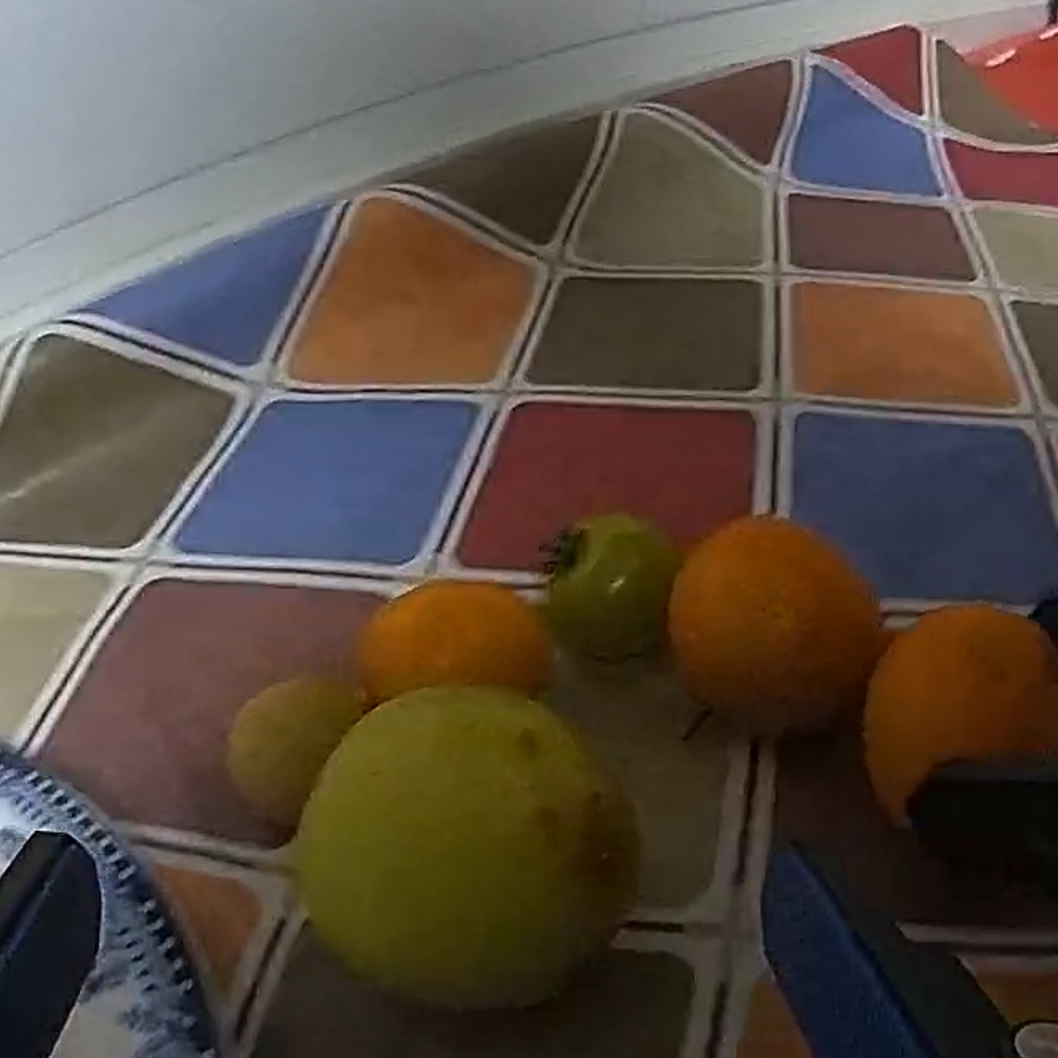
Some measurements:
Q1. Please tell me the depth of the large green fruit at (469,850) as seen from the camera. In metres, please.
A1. 0.124 m

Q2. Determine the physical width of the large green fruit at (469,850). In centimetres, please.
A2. 4.6 cm

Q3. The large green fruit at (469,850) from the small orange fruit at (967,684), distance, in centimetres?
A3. 8.0 cm

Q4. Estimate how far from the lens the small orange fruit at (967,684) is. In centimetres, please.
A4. 13.5 cm

